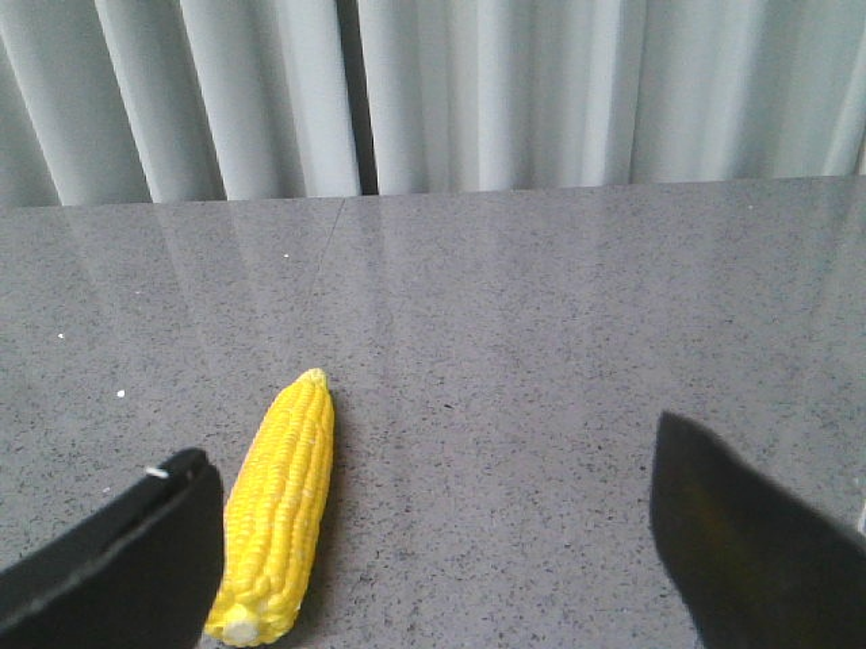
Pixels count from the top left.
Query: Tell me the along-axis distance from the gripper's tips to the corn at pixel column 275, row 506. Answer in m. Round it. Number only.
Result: 0.16
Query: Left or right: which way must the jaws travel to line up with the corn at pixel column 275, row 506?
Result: left
